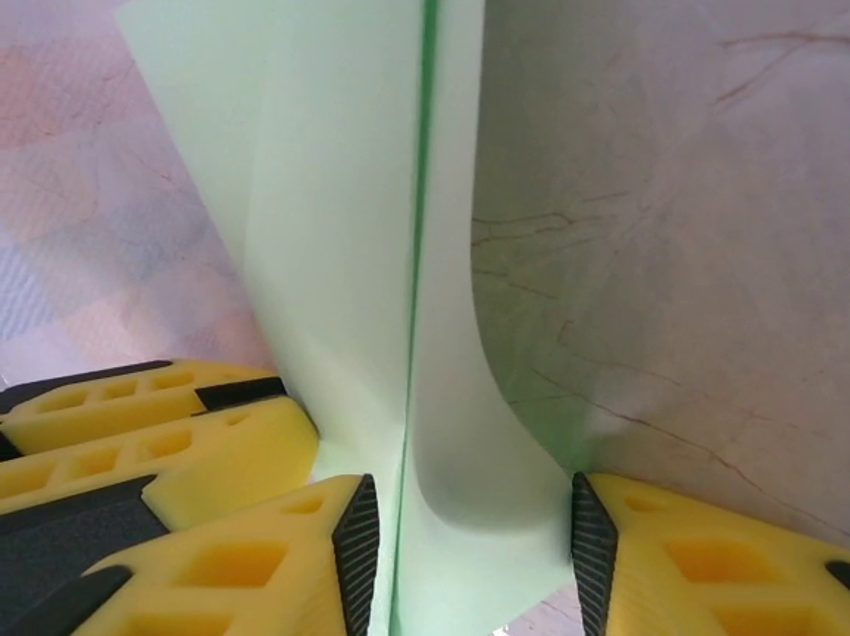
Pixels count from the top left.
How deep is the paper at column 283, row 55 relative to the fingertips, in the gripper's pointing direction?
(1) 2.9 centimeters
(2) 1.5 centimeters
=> 1
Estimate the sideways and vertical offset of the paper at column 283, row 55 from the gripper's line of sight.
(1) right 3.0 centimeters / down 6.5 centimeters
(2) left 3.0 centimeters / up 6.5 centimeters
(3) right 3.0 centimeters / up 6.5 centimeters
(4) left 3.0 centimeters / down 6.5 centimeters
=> 2
